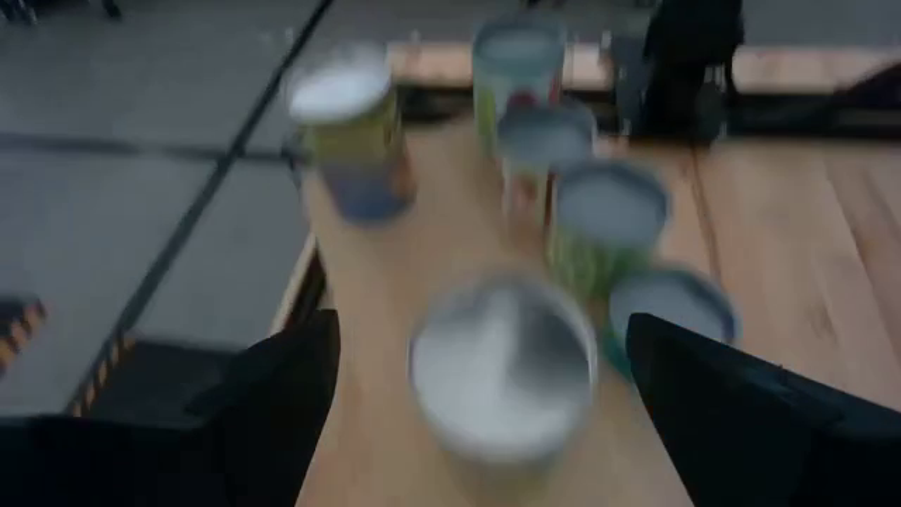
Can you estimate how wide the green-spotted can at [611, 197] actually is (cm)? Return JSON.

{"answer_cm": 5.6}

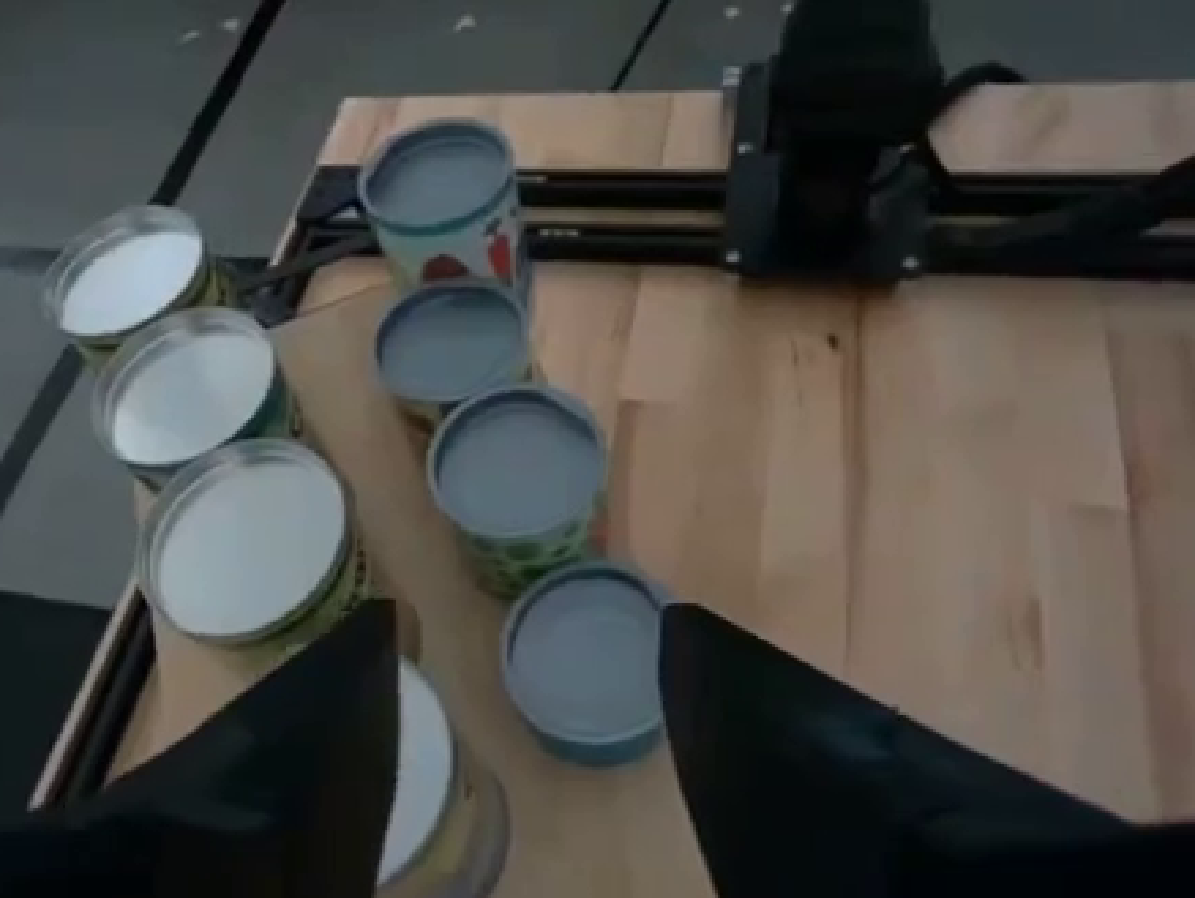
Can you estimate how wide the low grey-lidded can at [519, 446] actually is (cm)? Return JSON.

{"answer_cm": 6.1}

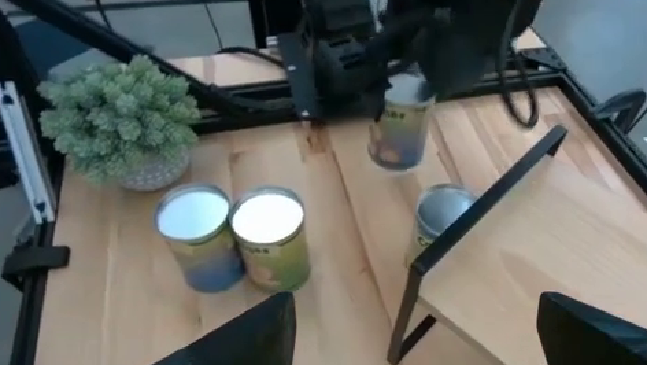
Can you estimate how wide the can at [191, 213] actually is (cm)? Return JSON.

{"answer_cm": 5.3}

